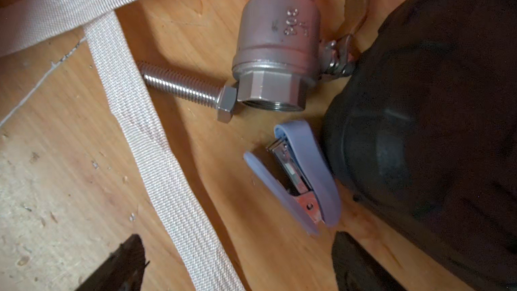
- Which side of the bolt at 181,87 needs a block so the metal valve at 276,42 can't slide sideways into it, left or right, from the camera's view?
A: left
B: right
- B
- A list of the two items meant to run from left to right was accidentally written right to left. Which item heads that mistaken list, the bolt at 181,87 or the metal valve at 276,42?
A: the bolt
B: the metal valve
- B
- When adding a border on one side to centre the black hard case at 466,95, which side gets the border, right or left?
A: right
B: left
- A
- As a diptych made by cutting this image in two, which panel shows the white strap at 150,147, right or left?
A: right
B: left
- B
